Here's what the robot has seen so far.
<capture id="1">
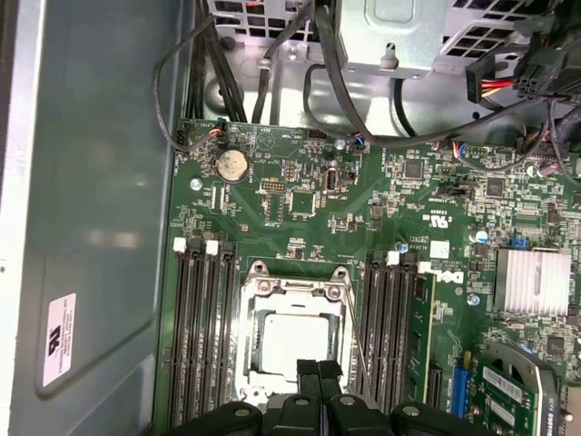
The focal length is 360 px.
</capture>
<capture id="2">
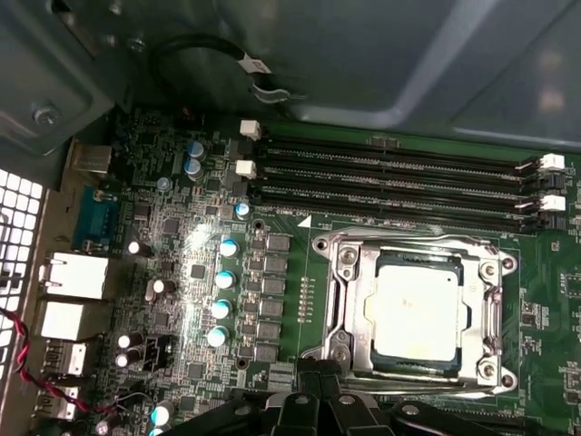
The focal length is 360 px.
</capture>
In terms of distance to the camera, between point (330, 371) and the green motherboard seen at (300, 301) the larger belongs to the green motherboard seen at (300, 301).
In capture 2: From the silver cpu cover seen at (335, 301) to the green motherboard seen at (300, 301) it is 1.7 centimetres.
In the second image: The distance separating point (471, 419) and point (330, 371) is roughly 8.1 centimetres.
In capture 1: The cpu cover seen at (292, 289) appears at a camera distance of 23.7 centimetres.
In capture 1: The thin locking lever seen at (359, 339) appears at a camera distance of 24.0 centimetres.
